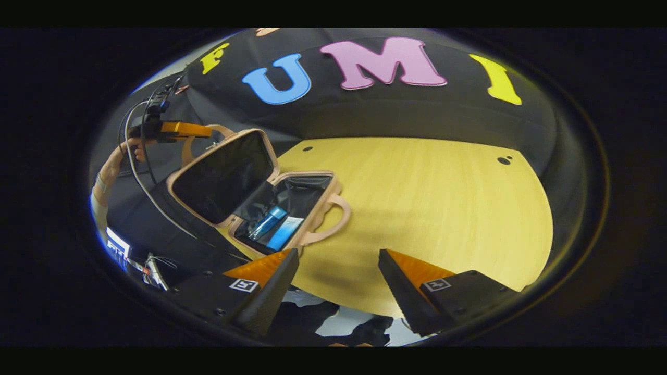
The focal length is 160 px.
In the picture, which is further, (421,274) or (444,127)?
(444,127)

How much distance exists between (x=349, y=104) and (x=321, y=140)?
315mm

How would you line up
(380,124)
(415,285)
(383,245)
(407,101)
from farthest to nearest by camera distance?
(380,124), (407,101), (383,245), (415,285)

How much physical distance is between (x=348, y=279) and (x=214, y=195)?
0.423 meters

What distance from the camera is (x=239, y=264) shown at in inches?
39.46

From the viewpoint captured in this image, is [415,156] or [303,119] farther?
[303,119]

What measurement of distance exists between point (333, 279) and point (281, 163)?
0.665 meters

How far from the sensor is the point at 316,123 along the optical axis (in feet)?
2.209

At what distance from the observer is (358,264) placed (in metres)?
0.282

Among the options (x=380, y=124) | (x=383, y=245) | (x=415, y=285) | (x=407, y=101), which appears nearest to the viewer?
(x=415, y=285)

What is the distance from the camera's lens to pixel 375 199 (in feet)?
1.304

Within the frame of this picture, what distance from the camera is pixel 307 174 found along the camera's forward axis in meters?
0.477

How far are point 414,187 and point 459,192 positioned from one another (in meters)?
0.146

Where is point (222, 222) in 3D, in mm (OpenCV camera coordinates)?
(-334, 77, 375)

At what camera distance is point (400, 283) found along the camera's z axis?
0.086m

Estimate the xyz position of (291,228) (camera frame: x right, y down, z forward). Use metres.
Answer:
(-0.112, 0.085, 0.397)

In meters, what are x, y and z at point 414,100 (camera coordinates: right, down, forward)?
(0.293, -0.414, 0.390)

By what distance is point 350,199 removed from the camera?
423 millimetres

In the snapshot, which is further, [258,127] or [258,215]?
[258,127]

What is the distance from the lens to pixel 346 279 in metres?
0.263

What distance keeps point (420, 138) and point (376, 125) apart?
0.675 feet

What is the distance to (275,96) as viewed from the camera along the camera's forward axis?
1.701ft

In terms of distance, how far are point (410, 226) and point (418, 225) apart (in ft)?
0.062
